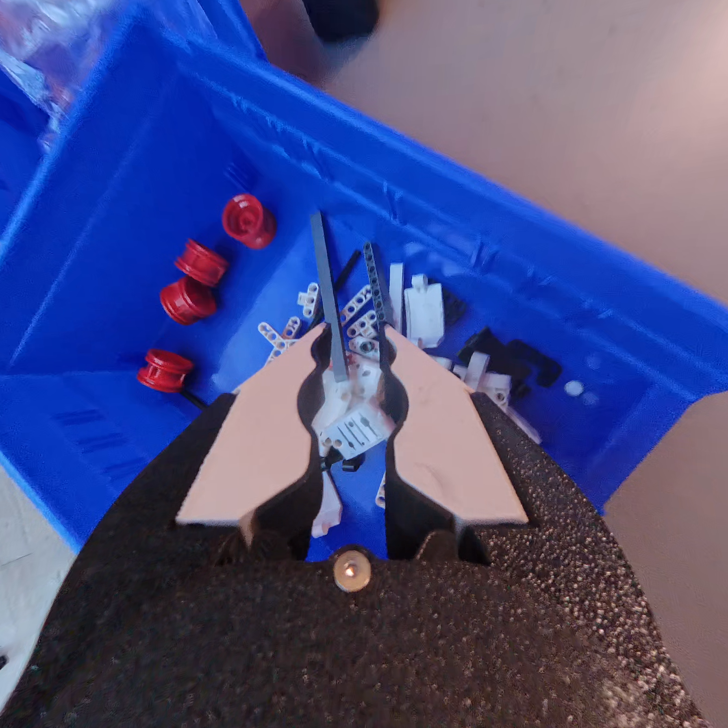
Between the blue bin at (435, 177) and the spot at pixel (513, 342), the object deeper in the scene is the spot at pixel (513, 342).
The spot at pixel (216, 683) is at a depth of 4.1 centimeters.
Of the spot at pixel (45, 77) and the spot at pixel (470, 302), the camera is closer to the spot at pixel (470, 302).
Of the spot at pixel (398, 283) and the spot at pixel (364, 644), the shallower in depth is the spot at pixel (364, 644).
